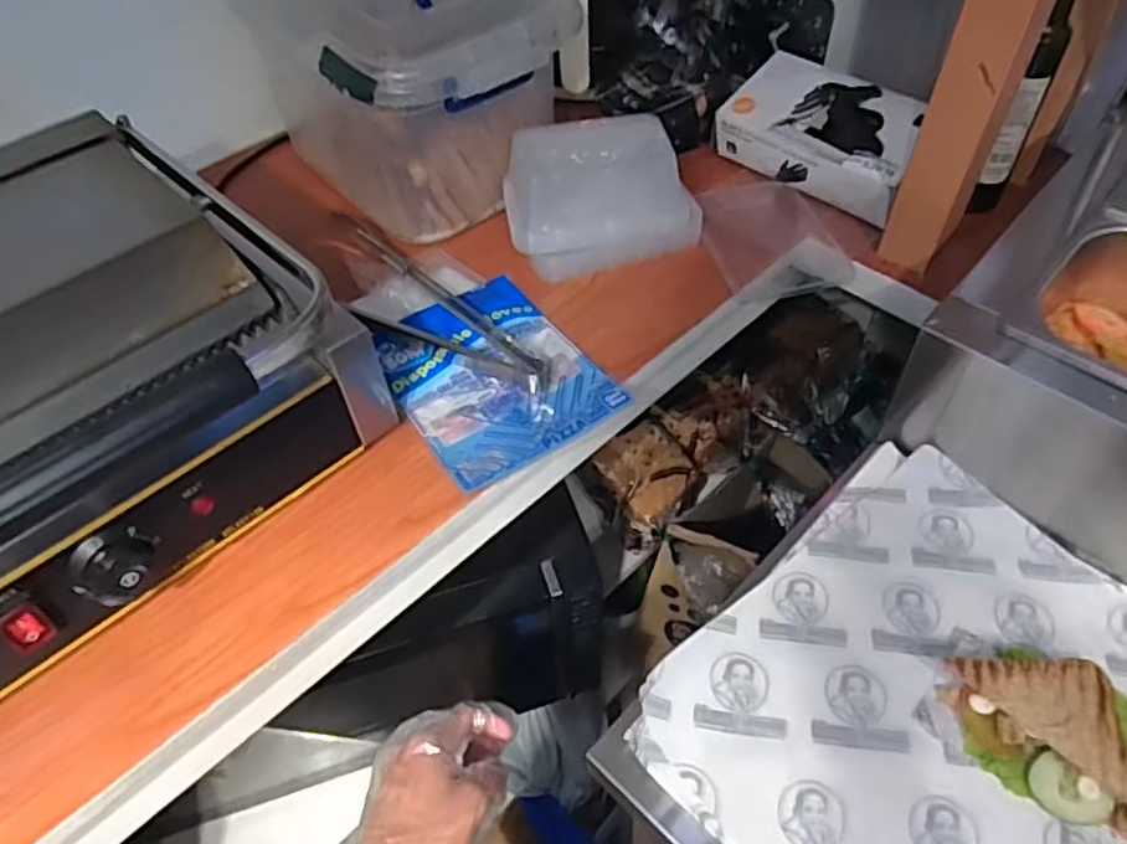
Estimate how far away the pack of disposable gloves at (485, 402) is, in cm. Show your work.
Edge pixels: (415, 427), (563, 334)
True size ≈ 15.1 cm
Size in pixels = sqrt((563 - 415)^2 + (427 - 334)^2) = 175 px
Focal length ≈ 770 px
Depth = focal length * true size / size in pixels = 770 * 15.1 / 175 = 66.4 cm
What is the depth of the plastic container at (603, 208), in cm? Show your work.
Edge pixels: (505, 216), (678, 170)
True size ≈ 17.2 cm
Size in pixels = sqrt((678 - 505)^2 + (216 - 170)^2) = 179 px
Depth = focal length * true size / size in pixels = 770 * 17.2 / 179 = 74.0 cm
